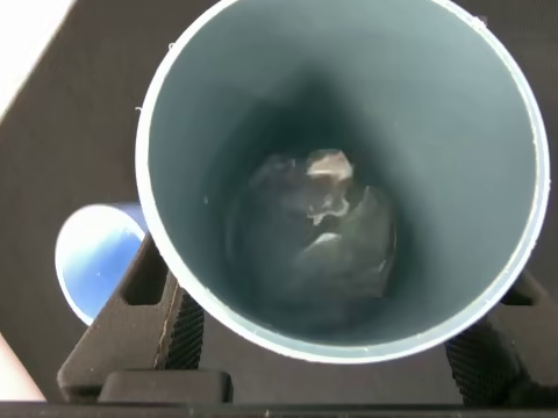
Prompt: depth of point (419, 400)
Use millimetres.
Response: The camera is 268 mm from point (419, 400).

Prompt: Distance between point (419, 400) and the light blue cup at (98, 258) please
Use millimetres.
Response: The distance is about 249 mm.

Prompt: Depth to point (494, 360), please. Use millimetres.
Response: Its depth is about 77 mm.

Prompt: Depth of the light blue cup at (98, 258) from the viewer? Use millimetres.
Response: It's roughly 260 mm from the lens.

